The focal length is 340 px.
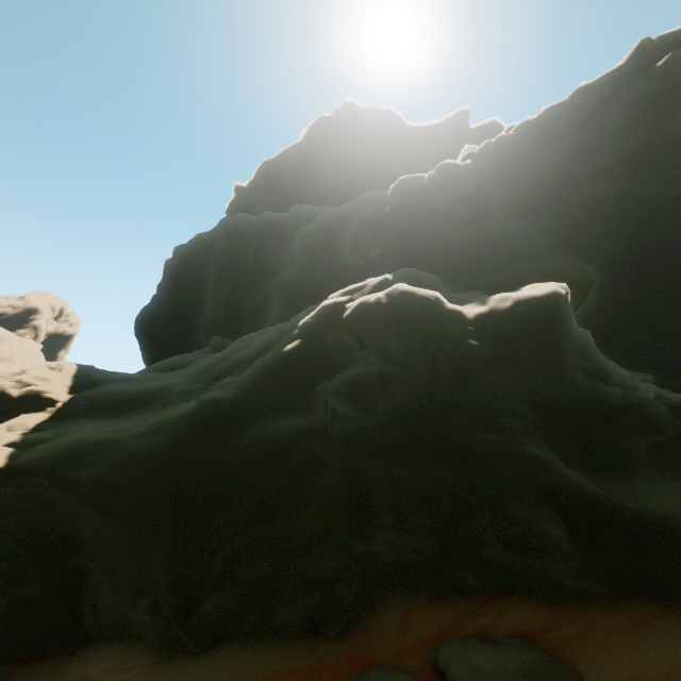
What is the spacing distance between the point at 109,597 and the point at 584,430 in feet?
45.1

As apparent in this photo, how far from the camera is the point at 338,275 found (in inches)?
876

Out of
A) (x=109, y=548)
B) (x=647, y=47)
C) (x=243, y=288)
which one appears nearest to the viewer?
(x=109, y=548)

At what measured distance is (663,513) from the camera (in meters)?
6.99

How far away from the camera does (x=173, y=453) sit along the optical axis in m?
8.67

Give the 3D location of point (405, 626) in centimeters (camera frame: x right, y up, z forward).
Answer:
(163, -710, 846)

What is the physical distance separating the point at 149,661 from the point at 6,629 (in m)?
5.32

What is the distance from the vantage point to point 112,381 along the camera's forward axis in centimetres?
1566

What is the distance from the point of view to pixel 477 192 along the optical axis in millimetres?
18703

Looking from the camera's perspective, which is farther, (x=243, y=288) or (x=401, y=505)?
(x=243, y=288)

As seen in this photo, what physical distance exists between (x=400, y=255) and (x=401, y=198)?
515cm

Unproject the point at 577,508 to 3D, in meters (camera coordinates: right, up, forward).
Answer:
(5.38, -3.80, 7.73)

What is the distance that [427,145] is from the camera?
46750 millimetres

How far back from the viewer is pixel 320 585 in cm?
863

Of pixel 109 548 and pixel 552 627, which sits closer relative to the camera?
pixel 552 627

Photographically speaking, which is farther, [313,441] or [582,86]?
[582,86]

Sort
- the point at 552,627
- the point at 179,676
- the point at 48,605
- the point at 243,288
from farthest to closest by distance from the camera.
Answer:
the point at 243,288 → the point at 48,605 → the point at 179,676 → the point at 552,627

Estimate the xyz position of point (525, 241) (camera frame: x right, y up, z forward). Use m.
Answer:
(8.51, 4.59, 15.70)

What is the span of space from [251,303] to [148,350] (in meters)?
11.4

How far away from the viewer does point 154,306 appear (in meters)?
31.1

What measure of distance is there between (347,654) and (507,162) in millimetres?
21664

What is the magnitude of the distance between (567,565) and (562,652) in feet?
5.50

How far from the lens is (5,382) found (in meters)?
13.7
